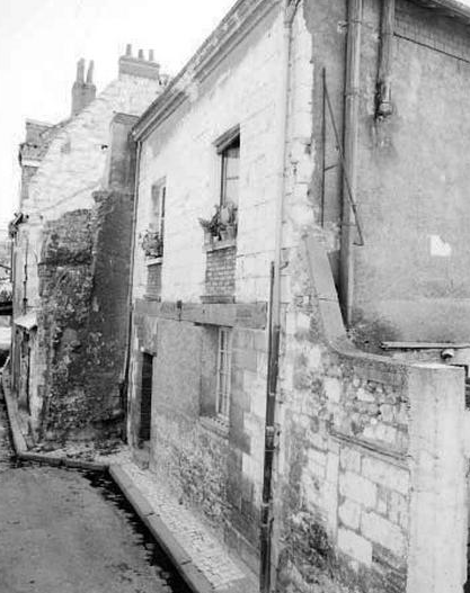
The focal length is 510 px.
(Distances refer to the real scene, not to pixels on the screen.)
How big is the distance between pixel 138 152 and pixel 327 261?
23.5 ft

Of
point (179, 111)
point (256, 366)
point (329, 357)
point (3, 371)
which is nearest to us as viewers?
point (329, 357)

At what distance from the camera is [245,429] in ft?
20.3

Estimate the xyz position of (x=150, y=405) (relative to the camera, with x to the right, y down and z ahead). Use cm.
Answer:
(-171, 221, 1042)

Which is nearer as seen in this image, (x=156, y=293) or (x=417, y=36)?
(x=417, y=36)

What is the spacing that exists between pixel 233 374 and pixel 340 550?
8.28 feet

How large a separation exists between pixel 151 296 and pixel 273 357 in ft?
15.6

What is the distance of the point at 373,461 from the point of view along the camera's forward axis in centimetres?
422

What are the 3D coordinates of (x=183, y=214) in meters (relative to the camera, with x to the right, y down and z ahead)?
(-0.85, -1.35, 8.38)

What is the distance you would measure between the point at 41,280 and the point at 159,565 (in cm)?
673

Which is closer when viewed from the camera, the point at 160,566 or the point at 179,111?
the point at 160,566

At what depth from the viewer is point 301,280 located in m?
5.26

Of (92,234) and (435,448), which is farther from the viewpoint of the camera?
(92,234)

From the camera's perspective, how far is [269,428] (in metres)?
5.56

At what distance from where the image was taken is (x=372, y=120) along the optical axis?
5734mm

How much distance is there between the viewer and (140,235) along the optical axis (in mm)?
10699

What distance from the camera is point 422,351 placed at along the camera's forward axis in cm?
594

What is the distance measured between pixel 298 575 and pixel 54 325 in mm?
7312

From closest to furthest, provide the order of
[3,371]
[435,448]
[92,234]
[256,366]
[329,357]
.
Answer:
1. [435,448]
2. [329,357]
3. [256,366]
4. [92,234]
5. [3,371]

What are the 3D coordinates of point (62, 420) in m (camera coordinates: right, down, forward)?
(-3.59, 2.58, 10.70)

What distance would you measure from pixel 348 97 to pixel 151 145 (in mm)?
5697

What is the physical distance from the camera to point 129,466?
9.75 m

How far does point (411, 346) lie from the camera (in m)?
5.77
